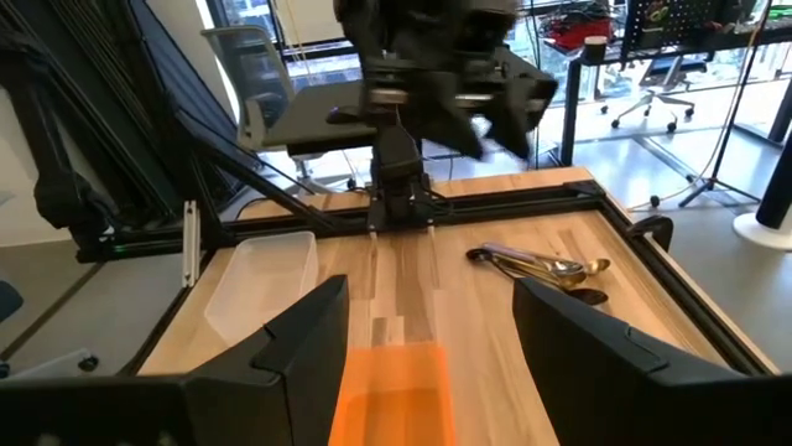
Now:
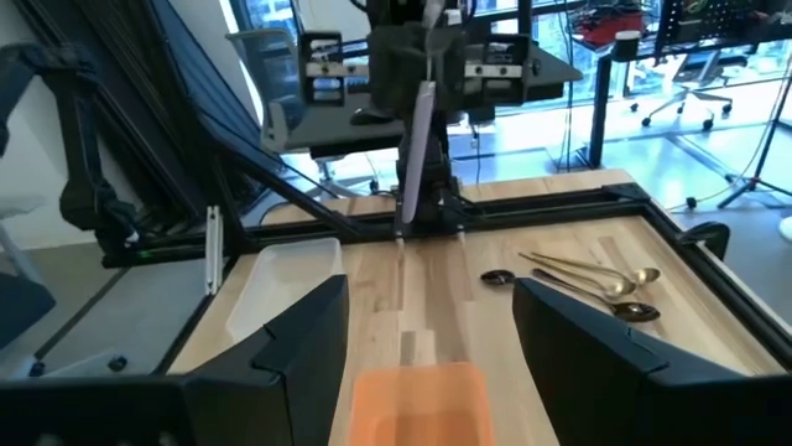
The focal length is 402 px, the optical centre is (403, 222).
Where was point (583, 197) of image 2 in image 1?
[546, 193]
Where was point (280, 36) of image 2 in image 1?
[256, 33]
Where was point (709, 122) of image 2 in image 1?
[673, 124]
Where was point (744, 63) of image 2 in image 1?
[704, 69]
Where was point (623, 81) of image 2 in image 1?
[593, 84]
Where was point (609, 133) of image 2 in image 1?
[580, 134]
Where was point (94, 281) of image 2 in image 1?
[66, 278]
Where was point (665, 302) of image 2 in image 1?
[613, 288]
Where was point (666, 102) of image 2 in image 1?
[633, 105]
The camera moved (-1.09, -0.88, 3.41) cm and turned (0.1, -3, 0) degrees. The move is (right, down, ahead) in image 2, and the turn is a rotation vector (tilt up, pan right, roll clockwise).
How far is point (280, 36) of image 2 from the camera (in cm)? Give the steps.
In image 1: (256, 33)
Lens distortion: small
With the camera's turn undone = (256, 33) rotated by (-0.1, 3, 0) degrees = (280, 37)
Parallax in y = 37 − 36 = 1 px, too small to triangulate
Estimated depth ≈ 195.5 cm
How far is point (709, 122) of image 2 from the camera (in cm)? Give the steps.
In image 1: (673, 124)
Lens distortion: small
With the camera's turn undone = (673, 124) rotated by (-0.1, 3, 0) degrees = (705, 121)
Parallax in x = 705 − 709 = -4 px, too small to triangulate
Estimated depth ≈ 291.3 cm
